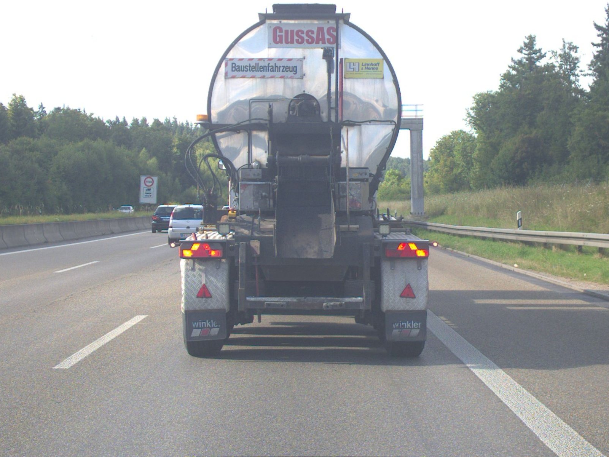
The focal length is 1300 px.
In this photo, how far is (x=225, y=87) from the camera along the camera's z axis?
43.2ft

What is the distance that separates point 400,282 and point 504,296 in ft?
32.9

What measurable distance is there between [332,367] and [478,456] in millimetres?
4399

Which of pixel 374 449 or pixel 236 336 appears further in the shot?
pixel 236 336

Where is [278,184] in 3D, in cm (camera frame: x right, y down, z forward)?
(-26, -43, 1289)

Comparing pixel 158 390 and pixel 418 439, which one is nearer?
pixel 418 439

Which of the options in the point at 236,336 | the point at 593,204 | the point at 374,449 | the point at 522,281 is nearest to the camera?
the point at 374,449

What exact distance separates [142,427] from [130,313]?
9.46m

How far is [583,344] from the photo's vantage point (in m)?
14.5

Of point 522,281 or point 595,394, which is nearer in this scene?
point 595,394

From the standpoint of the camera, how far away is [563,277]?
1092 inches

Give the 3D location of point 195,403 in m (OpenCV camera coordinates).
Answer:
(-0.84, 1.35, 10.11)

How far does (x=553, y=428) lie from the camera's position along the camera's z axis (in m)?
9.09

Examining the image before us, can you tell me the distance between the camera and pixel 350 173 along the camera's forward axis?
13.2 meters

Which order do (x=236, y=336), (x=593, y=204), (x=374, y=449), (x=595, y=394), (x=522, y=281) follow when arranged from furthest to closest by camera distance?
(x=593, y=204) > (x=522, y=281) > (x=236, y=336) > (x=595, y=394) > (x=374, y=449)

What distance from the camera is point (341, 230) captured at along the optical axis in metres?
12.6

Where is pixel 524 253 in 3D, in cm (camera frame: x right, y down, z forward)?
(609, 68, 3619)

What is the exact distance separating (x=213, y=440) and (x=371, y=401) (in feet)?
6.72

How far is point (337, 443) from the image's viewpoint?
8.39 metres

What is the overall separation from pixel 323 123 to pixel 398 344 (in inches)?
89.9

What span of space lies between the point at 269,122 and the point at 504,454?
19.0ft

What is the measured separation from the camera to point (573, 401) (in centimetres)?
1042

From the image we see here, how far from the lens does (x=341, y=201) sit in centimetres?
1293
